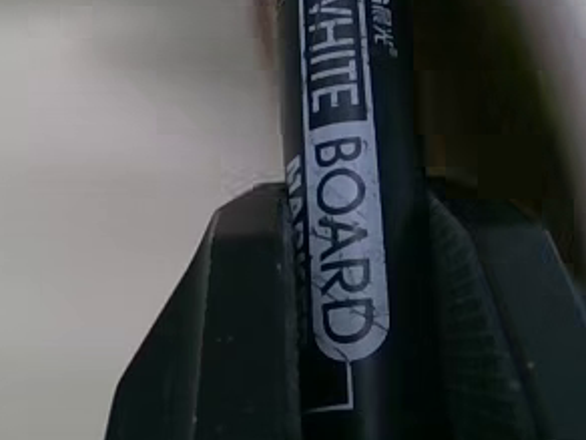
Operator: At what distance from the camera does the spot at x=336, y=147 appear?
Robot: 8.9 cm
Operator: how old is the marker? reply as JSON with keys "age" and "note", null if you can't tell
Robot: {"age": null, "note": "can't tell the marker's age from a photo"}
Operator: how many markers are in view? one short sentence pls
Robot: There is one marker in view.
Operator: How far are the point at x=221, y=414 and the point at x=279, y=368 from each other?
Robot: 0.6 cm
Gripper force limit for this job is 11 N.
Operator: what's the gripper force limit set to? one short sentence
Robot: The gripper force limit is 11 N.
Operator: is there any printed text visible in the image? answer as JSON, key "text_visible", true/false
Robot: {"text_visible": true}
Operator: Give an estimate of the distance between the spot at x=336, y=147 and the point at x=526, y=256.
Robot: 2.4 cm
